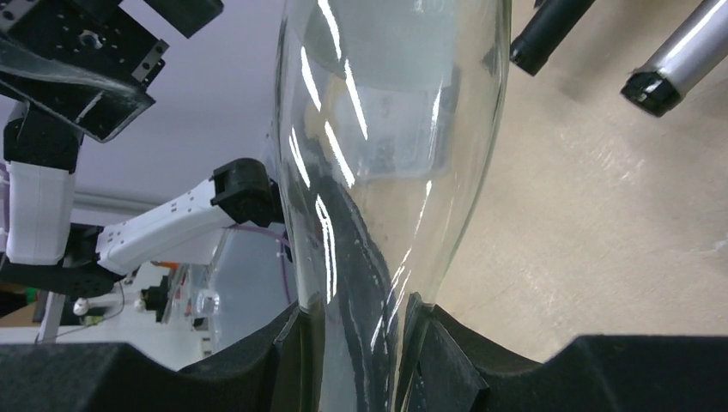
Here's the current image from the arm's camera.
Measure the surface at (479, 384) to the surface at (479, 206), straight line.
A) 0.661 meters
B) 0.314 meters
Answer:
B
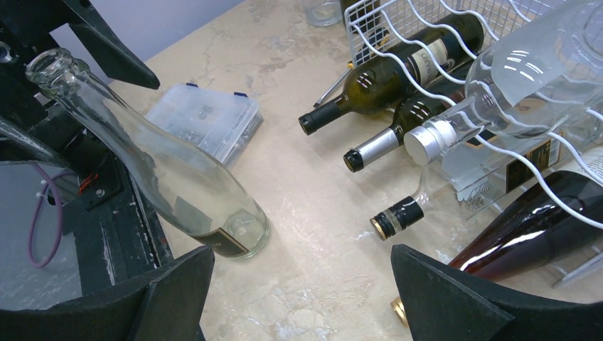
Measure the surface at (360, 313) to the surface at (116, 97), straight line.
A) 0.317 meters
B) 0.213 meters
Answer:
A
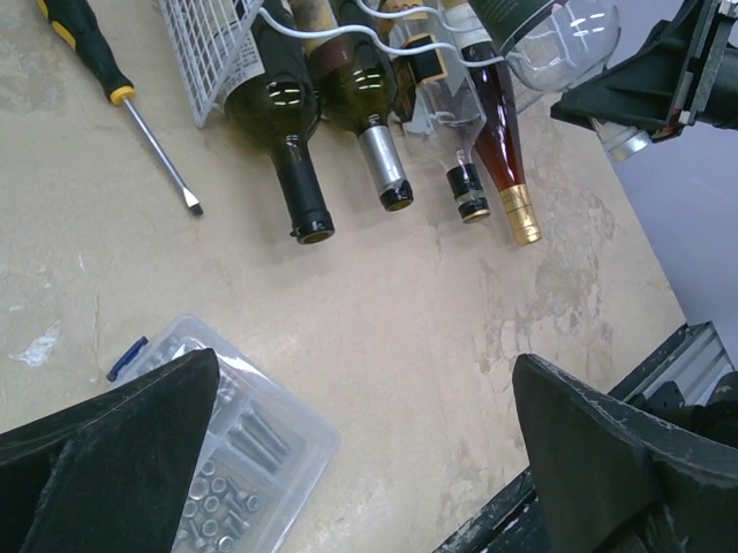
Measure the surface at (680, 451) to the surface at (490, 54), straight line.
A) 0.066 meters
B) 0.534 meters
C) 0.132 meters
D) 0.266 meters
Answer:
B
